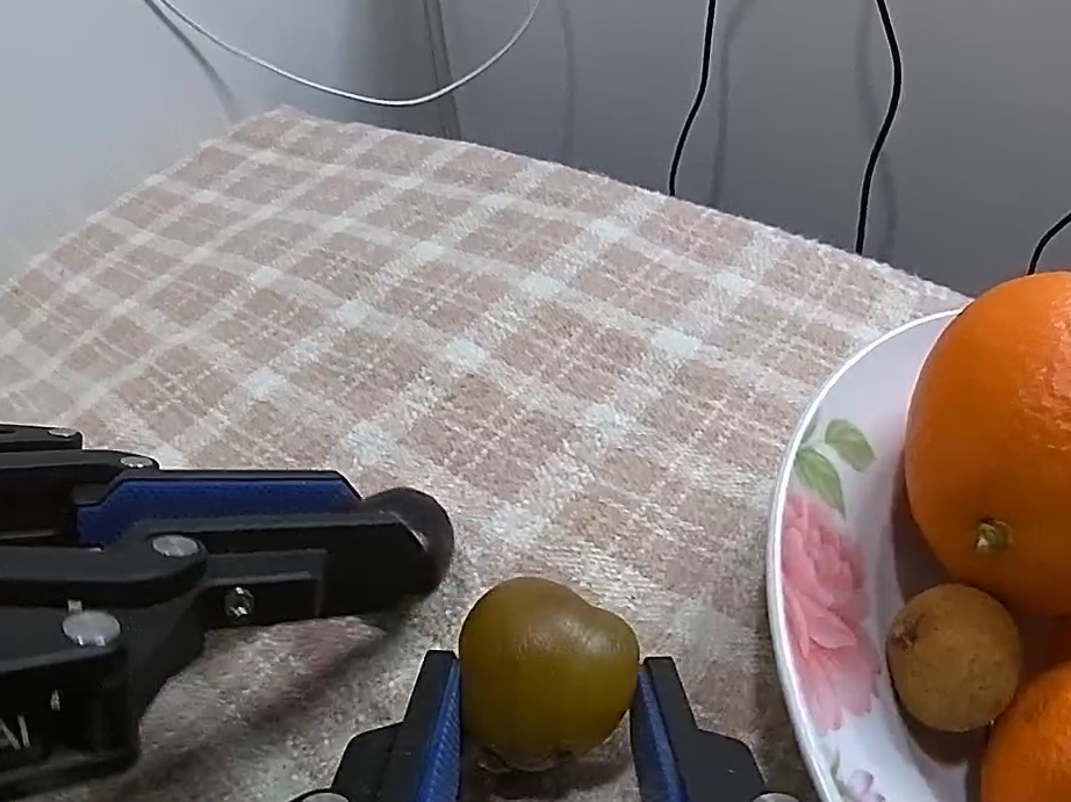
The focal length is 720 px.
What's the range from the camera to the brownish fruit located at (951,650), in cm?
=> About 10.2 cm
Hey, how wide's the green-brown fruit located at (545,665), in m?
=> About 0.030 m
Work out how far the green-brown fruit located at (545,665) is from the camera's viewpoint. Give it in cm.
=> About 10.9 cm
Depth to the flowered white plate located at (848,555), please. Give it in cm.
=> About 12.6 cm
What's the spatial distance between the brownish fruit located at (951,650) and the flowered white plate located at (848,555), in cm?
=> About 3.0 cm
